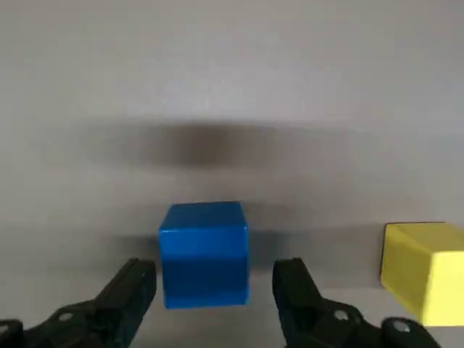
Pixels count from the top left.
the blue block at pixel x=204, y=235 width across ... 1.9 inches
